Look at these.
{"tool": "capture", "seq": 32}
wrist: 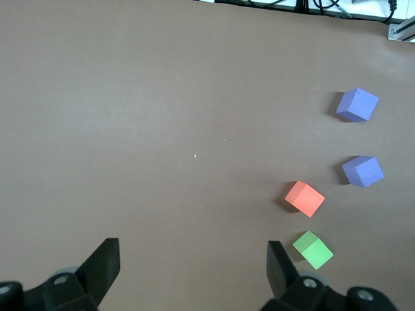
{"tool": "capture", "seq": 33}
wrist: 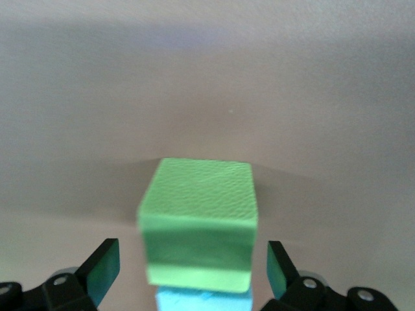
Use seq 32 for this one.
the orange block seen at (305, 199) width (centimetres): 8.4
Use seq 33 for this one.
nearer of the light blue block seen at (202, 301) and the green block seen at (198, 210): green block
